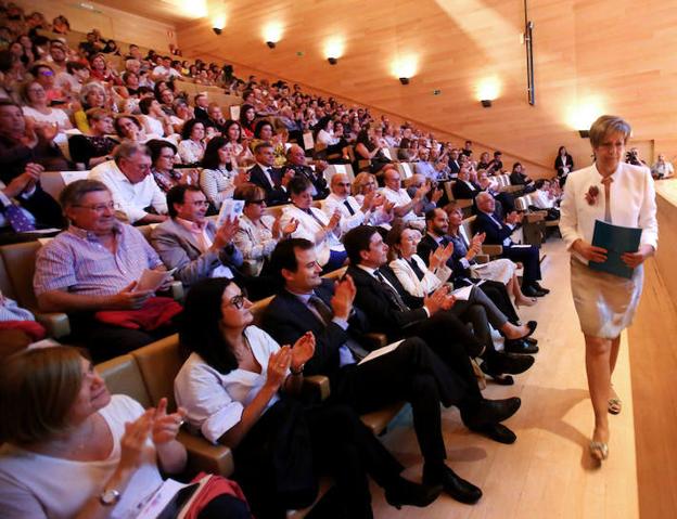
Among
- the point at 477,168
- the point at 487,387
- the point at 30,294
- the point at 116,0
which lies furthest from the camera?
the point at 116,0

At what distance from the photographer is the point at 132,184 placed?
7.87ft

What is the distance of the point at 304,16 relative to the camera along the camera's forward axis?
388 inches

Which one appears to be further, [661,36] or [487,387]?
[661,36]

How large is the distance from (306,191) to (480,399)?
161 cm

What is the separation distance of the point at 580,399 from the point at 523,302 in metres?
1.06

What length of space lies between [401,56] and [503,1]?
2.07 meters

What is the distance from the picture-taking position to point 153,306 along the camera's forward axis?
1.67 m

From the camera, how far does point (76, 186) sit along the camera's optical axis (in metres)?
1.62

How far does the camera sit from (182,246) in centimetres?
206

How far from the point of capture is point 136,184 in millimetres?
2428

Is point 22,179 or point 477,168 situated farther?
point 477,168

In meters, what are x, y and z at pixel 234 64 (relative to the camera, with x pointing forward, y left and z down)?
(11.09, 2.59, -4.89)

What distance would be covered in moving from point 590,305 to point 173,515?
1.44 metres

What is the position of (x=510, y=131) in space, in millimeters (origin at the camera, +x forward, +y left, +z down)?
(8336, -3234, -2408)

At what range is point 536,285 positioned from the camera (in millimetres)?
3438

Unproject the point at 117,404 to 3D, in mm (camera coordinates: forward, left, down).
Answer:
(1041, 519, 341)

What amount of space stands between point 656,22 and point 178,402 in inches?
342

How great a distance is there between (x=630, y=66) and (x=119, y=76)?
300 inches

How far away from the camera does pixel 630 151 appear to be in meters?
6.62

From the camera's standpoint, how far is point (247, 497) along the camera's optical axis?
1135 millimetres

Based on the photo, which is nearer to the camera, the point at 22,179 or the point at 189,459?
the point at 189,459

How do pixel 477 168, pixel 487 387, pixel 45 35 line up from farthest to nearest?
1. pixel 477 168
2. pixel 45 35
3. pixel 487 387
